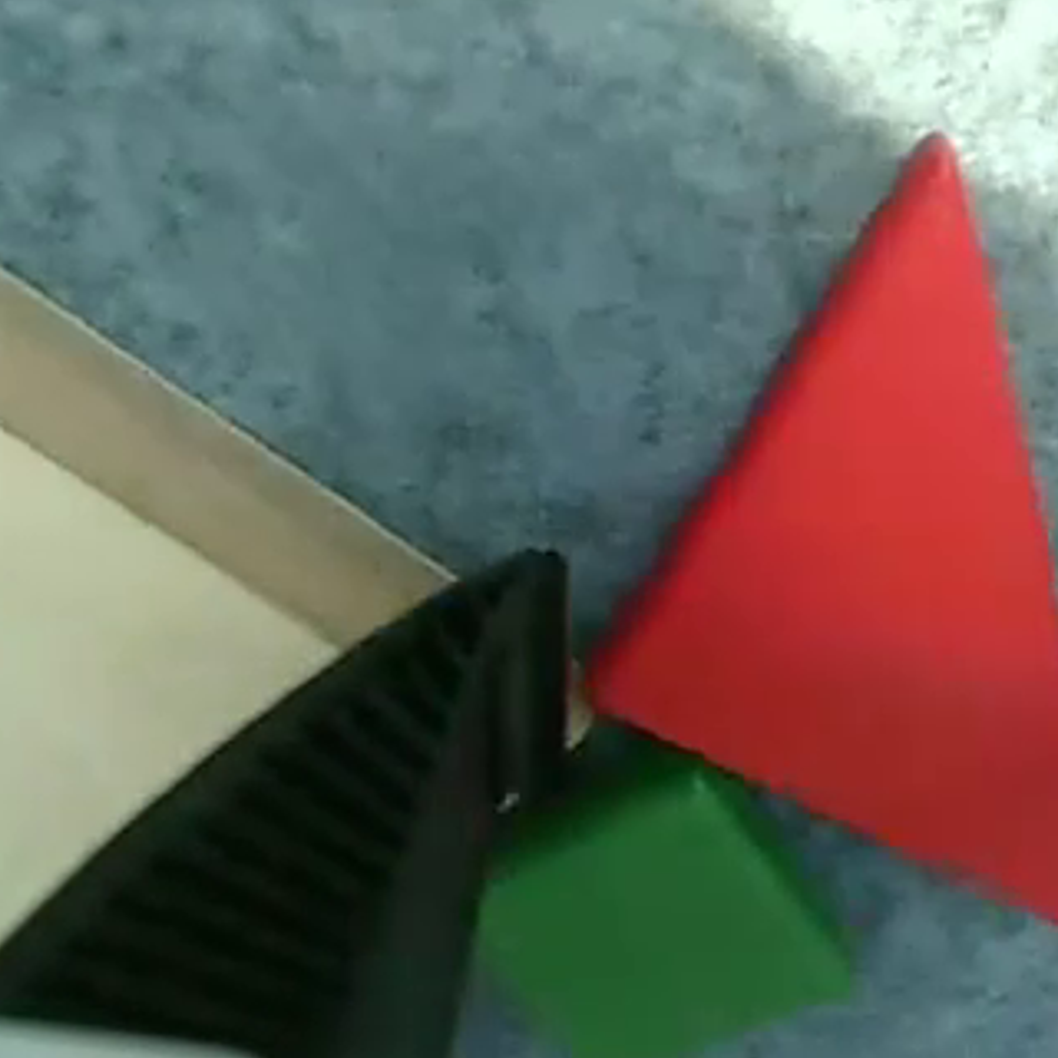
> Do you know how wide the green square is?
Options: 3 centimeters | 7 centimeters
3 centimeters
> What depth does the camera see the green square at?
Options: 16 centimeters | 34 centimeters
16 centimeters
